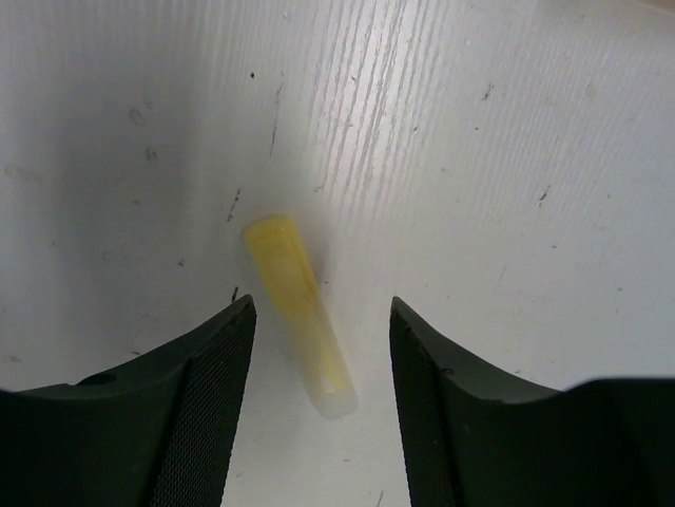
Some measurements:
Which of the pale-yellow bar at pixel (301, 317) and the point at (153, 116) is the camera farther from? The pale-yellow bar at pixel (301, 317).
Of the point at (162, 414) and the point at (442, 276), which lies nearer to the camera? The point at (162, 414).
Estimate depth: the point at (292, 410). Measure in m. 0.236m.
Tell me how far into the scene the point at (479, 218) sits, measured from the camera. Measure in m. 0.208m.
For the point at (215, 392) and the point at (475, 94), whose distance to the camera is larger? The point at (475, 94).
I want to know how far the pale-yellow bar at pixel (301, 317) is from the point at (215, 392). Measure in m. 0.109m.
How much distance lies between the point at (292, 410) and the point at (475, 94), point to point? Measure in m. 0.190m.
